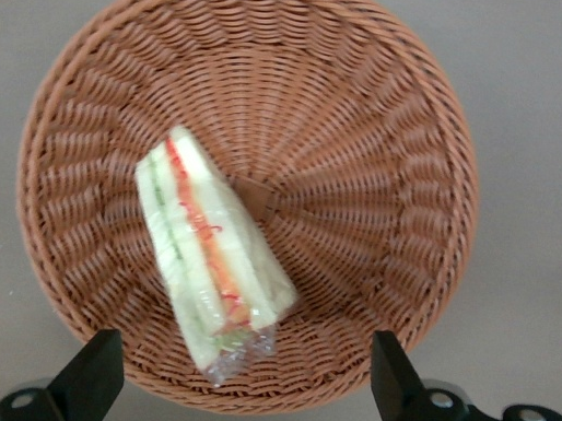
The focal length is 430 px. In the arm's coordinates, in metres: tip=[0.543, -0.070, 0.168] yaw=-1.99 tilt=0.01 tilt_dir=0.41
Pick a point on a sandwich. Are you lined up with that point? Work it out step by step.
Sandwich: at (211, 259)
Where the gripper would land: (257, 289)
Error right in the image ~ -0.026 m
Error up in the image ~ 0.011 m
Image right, in the arm's axes = (cos(yaw), sin(yaw)) = (cos(-1.99), sin(-1.99)) = (-0.407, -0.913)
Image up, in the arm's axes = (-sin(yaw), cos(yaw)) = (0.913, -0.407)
Move = error right * image right + error up * image up = -0.026 * (-0.407, -0.913) + 0.011 * (0.913, -0.407) = (0.021, 0.019) m
Target = tip + move = (0.543, -0.070) + (0.021, 0.019) = (0.564, -0.051) m
Length of the move = sqrt(0.021**2 + 0.019**2) = 0.028 m
Lined up (within 0.02 m)? 0.028 >= 0.02, so no
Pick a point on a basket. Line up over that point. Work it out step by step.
Basket: at (366, 130)
Where the gripper would land: (257, 289)
Error right in the image ~ 0.073 m
Error up in the image ~ 0.080 m
Image right, in the arm's axes = (cos(yaw), sin(yaw)) = (cos(-1.99), sin(-1.99)) = (-0.407, -0.913)
Image up, in the arm's axes = (-sin(yaw), cos(yaw)) = (0.913, -0.407)
Move = error right * image right + error up * image up = 0.073 * (-0.407, -0.913) + 0.080 * (0.913, -0.407) = (0.043, -0.099) m
Target = tip + move = (0.543, -0.070) + (0.043, -0.099) = (0.586, -0.169) m
Length of the move = sqrt(0.043**2 + (-0.099)**2) = 0.108 m
Lined up before the move (within 0.02 m)? 0.108 >= 0.02, so no
